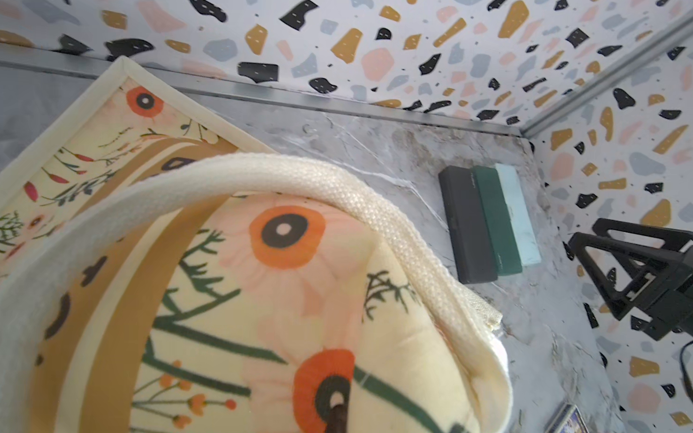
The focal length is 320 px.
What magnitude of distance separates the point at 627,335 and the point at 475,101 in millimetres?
584

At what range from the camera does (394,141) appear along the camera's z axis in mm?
543

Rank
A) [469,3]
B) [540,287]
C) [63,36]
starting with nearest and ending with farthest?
[63,36], [469,3], [540,287]

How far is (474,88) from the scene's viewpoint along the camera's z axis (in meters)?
0.607

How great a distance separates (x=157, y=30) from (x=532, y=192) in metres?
0.721

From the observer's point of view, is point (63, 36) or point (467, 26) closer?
point (63, 36)

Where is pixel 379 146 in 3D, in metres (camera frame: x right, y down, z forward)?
(0.055, -0.104, 0.524)

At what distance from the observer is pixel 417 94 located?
582mm

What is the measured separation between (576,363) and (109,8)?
0.874m

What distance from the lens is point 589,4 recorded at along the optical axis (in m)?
0.478

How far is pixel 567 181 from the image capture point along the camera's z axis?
75.2 centimetres

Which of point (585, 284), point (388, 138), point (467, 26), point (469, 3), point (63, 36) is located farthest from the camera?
point (585, 284)

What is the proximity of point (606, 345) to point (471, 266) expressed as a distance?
0.481 meters

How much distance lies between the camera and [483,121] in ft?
2.331

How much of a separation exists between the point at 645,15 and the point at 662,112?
0.189 meters

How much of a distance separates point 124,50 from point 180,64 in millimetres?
55

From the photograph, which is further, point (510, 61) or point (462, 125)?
point (462, 125)

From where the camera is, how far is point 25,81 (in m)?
0.330

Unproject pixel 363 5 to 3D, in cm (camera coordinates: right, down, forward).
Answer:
(2.1, -23.6, 39.9)

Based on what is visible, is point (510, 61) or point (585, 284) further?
point (585, 284)

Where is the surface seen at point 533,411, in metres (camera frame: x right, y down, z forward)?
(0.318, 0.310, 0.498)

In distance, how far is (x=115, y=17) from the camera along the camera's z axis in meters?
0.350

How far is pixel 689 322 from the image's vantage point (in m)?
0.245
